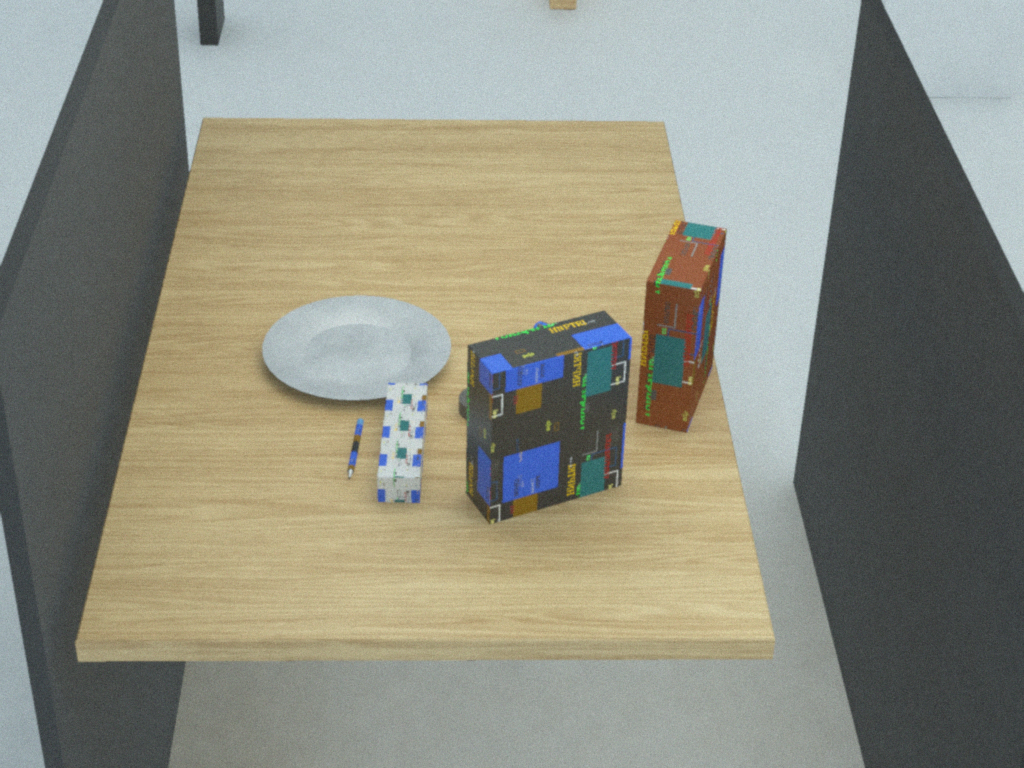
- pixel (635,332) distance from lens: 8 ft
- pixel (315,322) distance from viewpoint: 8 ft
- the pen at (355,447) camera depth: 7 ft
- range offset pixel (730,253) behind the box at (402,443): 6 ft
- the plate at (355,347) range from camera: 7 ft
